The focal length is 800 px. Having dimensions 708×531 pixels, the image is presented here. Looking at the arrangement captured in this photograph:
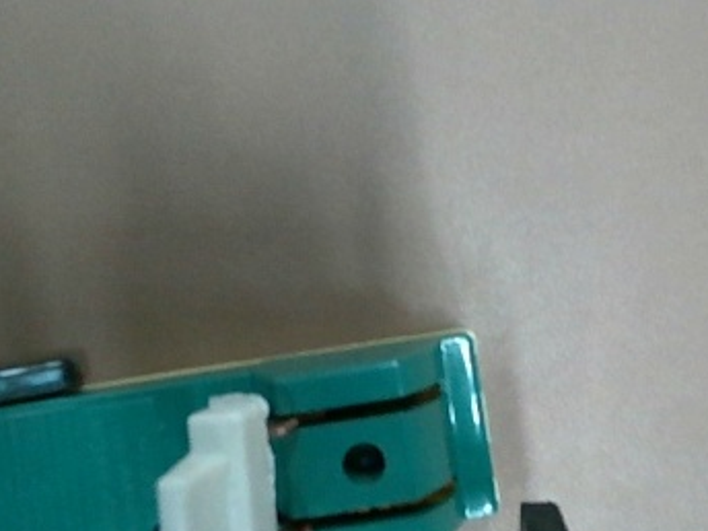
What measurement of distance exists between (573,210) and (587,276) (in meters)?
0.02

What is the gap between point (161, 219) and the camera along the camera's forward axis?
0.696 ft

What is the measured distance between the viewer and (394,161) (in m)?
0.21

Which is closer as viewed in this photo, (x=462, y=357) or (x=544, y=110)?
(x=462, y=357)

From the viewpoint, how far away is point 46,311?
0.21 m

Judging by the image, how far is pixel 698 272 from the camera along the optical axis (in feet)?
0.69

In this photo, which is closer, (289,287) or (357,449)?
(357,449)

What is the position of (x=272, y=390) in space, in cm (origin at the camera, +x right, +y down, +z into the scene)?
(-1.7, 2.6, 16.8)

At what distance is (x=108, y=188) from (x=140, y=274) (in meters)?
0.02

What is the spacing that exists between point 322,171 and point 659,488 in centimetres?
12.4

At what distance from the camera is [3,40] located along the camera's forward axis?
0.704 ft

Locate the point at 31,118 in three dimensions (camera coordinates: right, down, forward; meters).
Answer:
(-0.084, -0.038, 0.214)

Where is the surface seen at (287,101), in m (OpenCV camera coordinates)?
(-0.017, -0.043, 0.213)

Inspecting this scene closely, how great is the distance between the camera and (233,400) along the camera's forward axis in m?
0.15

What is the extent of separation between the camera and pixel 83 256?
21.2 centimetres

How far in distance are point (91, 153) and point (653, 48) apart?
0.502ft

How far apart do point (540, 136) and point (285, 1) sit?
0.253 ft

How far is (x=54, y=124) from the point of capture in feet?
0.70

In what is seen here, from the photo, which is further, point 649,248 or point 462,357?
point 649,248

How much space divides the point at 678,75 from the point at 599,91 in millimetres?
22

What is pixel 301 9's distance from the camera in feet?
0.70
